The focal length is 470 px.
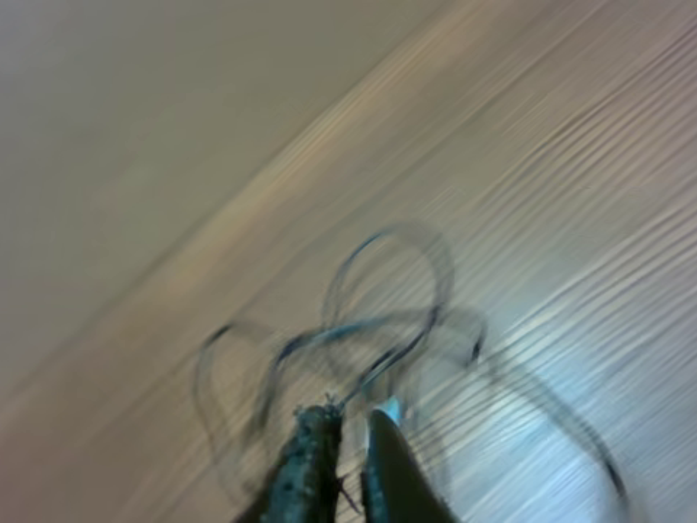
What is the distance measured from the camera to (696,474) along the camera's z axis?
301 millimetres

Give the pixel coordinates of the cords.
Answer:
[384,311]

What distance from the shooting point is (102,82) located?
47.5 cm

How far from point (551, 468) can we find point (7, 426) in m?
0.729

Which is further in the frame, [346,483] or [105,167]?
[105,167]

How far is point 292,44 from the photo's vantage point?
1.769 ft

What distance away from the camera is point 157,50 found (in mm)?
479

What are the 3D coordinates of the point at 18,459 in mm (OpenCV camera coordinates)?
(-447, 269, 643)

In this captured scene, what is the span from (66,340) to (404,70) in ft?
1.924

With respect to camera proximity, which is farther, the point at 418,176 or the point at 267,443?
the point at 418,176

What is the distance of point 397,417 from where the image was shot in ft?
1.350

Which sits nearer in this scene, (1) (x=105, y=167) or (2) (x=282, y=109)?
(1) (x=105, y=167)

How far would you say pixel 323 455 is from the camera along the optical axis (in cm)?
7.2

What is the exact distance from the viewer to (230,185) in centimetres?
62.4

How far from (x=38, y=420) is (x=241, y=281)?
371mm

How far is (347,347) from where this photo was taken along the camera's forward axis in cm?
46.2

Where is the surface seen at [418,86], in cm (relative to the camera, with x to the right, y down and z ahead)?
(8.3, -20.4, 54.6)

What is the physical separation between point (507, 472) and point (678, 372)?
0.142m
